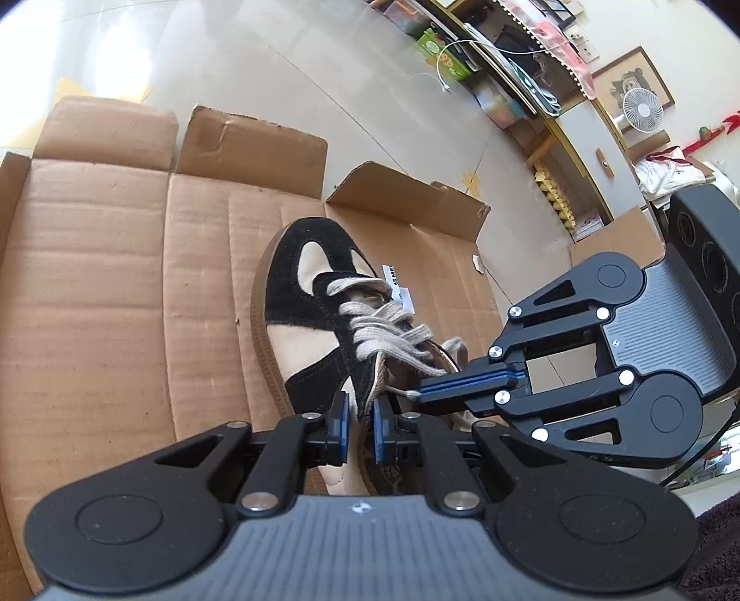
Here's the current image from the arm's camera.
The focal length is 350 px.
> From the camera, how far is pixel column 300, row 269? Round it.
22 centimeters
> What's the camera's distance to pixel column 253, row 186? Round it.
28 centimeters
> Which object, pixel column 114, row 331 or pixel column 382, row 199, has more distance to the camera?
pixel column 382, row 199
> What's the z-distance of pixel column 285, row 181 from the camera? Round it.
29 centimeters
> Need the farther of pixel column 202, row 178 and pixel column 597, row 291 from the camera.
pixel column 202, row 178
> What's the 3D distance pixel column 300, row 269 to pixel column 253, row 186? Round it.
12 centimeters
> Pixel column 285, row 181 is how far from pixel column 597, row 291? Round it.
27 centimeters
